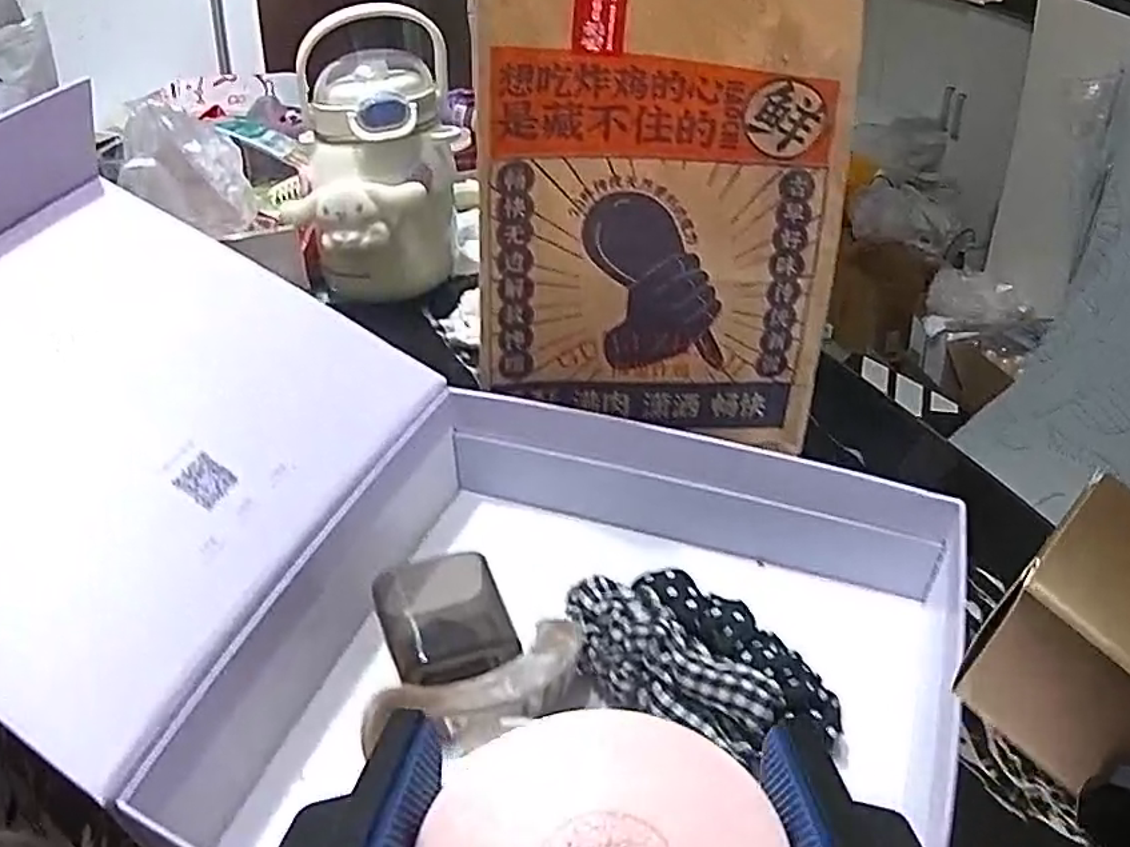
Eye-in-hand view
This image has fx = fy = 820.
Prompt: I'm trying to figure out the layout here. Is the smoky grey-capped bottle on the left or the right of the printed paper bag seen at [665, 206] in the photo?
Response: left

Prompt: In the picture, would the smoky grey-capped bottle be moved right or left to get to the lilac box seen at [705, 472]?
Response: right

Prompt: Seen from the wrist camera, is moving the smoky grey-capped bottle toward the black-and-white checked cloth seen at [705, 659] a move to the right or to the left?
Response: right

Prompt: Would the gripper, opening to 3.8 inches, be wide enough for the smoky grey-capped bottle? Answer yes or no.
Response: Yes.

